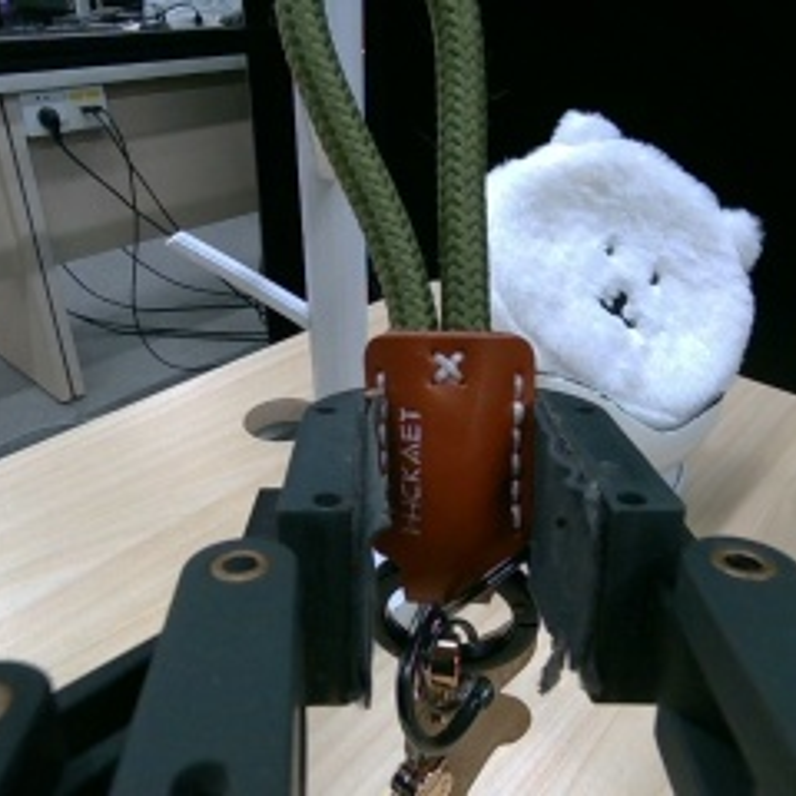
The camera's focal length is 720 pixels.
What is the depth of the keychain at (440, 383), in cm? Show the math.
True size: about 2.3 cm
Opposite edges: (370, 395), (531, 370)
Apparent size = sqrt((531 - 370)^2 + (395 - 370)^2) = 163 px
Distance = focal length * true size / apparent size = 720 * 2.3 / 163 = 10.2 cm
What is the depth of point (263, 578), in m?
0.067
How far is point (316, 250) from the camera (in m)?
0.229
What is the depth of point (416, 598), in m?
0.098
